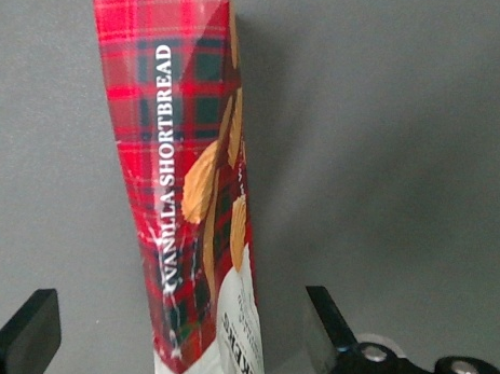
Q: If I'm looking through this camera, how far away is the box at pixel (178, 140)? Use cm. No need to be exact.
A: As far as I can tell, the box at pixel (178, 140) is 12 centimetres from the camera.
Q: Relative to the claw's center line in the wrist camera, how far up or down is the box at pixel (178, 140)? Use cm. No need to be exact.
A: The vertical component of the box at pixel (178, 140)'s offset from the gripper axis, in the wrist image, is 6 centimetres up.
